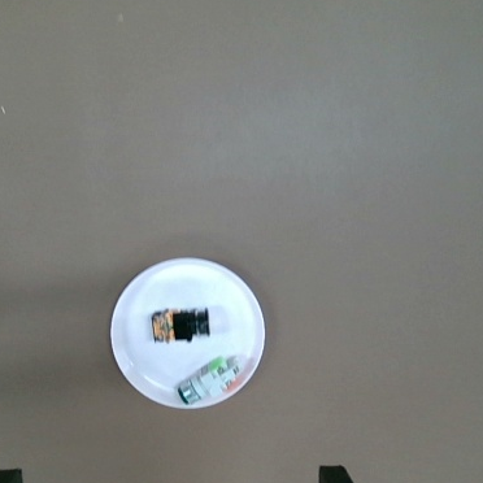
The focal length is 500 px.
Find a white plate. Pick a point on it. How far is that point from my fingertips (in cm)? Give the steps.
Where the fingertips would meet: at (171, 477), depth ≈ 16.4 cm
White plate: at (185, 282), depth ≈ 60.5 cm
Ahead = object depth - fingertip depth = 60.5 - 16.4 = 44.1 cm
Right of the fingertips ≈ -1.2 cm
Down from the fingertips ≈ -7.4 cm
Total distance = √(ahead² + right² + down²) = √(44.1² + (-1.2)² + (-7.4)²) = 44.7 cm
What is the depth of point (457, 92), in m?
0.568
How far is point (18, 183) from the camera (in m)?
0.587
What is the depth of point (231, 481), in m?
0.656
